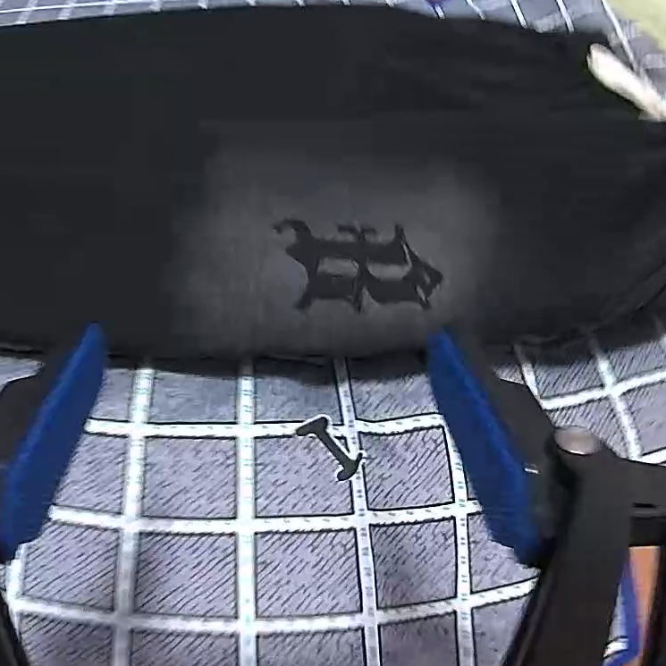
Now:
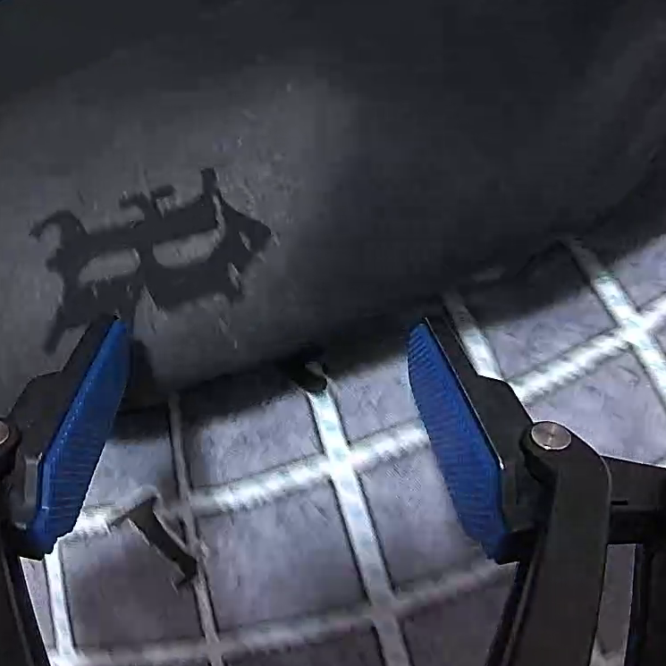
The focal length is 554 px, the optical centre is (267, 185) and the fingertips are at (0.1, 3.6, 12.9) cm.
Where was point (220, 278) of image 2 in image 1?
[413, 294]
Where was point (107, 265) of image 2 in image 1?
[336, 265]
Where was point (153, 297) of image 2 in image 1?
[370, 293]
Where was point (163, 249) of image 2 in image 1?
[372, 266]
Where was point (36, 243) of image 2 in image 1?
[277, 235]
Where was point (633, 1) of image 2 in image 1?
[664, 202]
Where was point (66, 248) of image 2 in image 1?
[301, 245]
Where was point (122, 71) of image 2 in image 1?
[333, 134]
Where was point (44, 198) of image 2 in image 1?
[282, 206]
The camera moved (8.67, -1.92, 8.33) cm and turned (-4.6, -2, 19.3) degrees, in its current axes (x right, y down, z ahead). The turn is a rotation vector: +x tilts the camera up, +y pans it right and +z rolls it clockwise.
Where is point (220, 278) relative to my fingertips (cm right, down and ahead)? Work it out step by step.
Match in image 1: (413, 294)
Lens distortion: small
Corrected for the turn = (413, 294) rotated by (4.6, 2, -19.3) degrees = (453, 193)
Parallax in x = 453 − 220 = 233 px
Pixels from centre = 453 − 267 = 186 px
Depth = (focal length × move right − pixels from centre × move ahead) / parallax = (554 × 8.67 − 186 × 8.33) / 233 = (4803.18 − 1549.38) / 233 = 3253.8 / 233 = 14.0 cm
Right of the camera = (x − centre x) × depth / focal length = (220 − 267) × 14.0 / 554 = -1.2 cm
Down from the camera = (y − centre y) × depth / focal length = (278 − 185) × 14.0 / 554 = 2.4 cm
Offset = (right, down, depth) − fingertips = (-1.2, 2.4, 14.0) − (0.1, 3.6, 12.9) = (-1.3, -1.2, 1.1) cm
Between the fingers? maybe
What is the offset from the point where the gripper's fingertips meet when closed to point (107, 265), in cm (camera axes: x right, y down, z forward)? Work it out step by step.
Match in image 1: (336, 265)
Lens distortion: small
Corrected for the turn = (336, 265) rotated by (4.6, 2, -19.3) degrees = (370, 191)
Parallax in x = 370 − 107 = 263 px
Pixels from centre = 370 − 267 = 103 px
Depth = (focal length × move right − pixels from centre × move ahead) / parallax = (554 × 8.67 − 103 × 8.33) / 263 = (4803.18 − 857.99) / 263 = 3945.19 / 263 = 15.0 cm
Right of the camera ≈ -4.5 cm
Down from the camera ≈ 2.2 cm
Offset = (right, down, depth) − fingertips = (-4.5, 2.2, 15.0) − (0.1, 3.6, 12.9) = (-4.6, -1.4, 2.1) cm
Between the fingers? no
